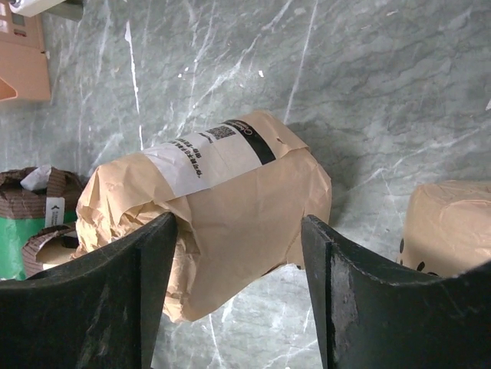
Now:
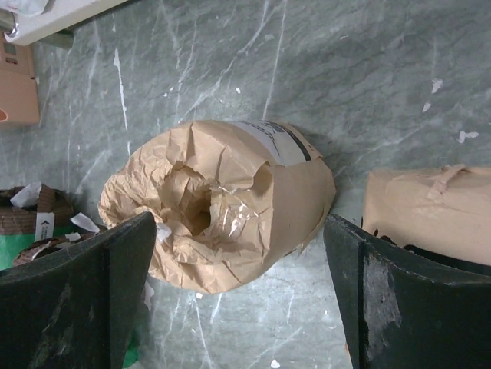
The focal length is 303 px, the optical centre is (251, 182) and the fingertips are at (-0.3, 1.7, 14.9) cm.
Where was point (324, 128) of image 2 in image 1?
[359, 123]
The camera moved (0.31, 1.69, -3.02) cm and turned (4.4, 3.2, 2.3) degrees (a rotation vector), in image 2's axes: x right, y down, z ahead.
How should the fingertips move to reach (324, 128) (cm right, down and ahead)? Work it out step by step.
Match in image 1: (359, 123)
Lens distortion: small
Corrected for the turn = (359, 123) rotated by (-4.4, -3.2, -2.3) degrees = (337, 144)
Shift in y = 144 - 128 = 16 px
Pixels from centre = 144 - 182 = -38 px
Depth = (focal length × move down - pixels from centre × move ahead) / shift = (303 × 1.69 - (-38) × (-3.02)) / 16 = (512.07 - 114.76) / 16 = 397.31 / 16 = 24.8 cm
Right of the camera = (x - centre x) × depth / focal length = (324 - 251) × 24.8 / 303 = 6.0 cm
Down from the camera = (y - centre y) × depth / focal length = (128 - 182) × 24.8 / 303 = -4.4 cm
From the fingertips = (right, down, depth) - fingertips = (6.0, -4.4, 24.8) - (-0.3, 1.7, 14.9) = (6.3, -6.1, 9.9) cm
If I closed now, would that point be between the fingertips? no
